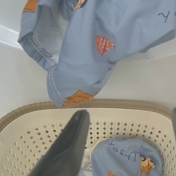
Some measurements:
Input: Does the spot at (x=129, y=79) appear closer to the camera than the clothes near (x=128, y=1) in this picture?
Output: nope
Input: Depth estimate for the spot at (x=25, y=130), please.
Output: Roughly 35.3 centimeters.
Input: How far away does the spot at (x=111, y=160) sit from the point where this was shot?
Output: Close to 34.2 centimeters.
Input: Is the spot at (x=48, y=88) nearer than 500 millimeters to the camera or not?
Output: yep
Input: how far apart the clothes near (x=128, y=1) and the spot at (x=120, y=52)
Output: The distance is about 4.4 centimeters.
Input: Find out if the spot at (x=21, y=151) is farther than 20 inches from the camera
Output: nope
